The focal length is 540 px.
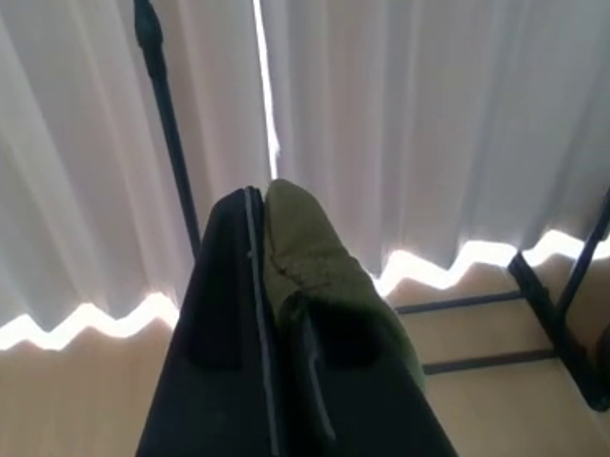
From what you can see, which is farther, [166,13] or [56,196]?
[56,196]

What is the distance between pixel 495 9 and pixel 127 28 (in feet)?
1.97

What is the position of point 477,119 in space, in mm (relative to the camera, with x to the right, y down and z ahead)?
(319, -209, 1086)

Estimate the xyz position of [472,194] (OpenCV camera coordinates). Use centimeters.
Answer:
(35.4, -7.5, 124.5)

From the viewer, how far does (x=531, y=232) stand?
136.8 centimetres

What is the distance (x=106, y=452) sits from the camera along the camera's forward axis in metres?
1.09

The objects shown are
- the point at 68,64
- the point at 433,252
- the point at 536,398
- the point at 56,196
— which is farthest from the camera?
the point at 433,252

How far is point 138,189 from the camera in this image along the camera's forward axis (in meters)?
1.08

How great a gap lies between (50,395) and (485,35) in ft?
3.82

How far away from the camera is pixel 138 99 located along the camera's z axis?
0.91 m

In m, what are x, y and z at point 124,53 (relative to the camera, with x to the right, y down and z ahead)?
(-0.297, -0.288, 0.847)

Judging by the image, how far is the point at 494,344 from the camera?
1261 mm

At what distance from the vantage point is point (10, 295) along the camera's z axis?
1.21m

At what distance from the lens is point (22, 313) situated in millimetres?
1261

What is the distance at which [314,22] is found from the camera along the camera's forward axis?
89.9 centimetres

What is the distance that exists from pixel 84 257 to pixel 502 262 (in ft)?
3.29

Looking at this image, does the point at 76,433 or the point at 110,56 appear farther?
the point at 76,433

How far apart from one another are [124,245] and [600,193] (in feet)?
3.55

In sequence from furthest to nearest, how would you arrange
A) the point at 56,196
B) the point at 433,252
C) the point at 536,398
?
the point at 433,252, the point at 536,398, the point at 56,196

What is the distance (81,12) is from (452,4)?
0.60 metres

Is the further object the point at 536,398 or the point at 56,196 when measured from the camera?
the point at 536,398

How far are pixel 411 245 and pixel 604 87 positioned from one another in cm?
49.0

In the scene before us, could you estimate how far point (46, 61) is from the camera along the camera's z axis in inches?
32.41
